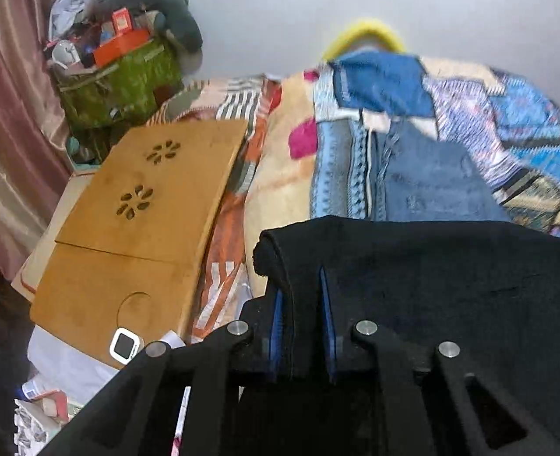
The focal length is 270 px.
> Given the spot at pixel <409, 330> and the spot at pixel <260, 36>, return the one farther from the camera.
The spot at pixel <260, 36>
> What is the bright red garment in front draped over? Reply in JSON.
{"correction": "The garment in front is black or very dark, not bright red.", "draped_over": "a bed with a patchwork cover"}
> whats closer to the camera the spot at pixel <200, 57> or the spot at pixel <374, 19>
The spot at pixel <374, 19>
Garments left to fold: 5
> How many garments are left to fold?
5 garments
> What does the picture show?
A dark garment is held up over a bed with a patchwork cover, next to a flat brown board with paw-shaped cutouts.
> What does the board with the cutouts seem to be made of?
It seems to be made of wood.
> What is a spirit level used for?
It is used to check whether a surface is level or upright.
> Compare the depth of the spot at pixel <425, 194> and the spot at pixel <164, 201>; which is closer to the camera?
The spot at pixel <425, 194>
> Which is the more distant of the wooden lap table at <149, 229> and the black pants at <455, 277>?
The wooden lap table
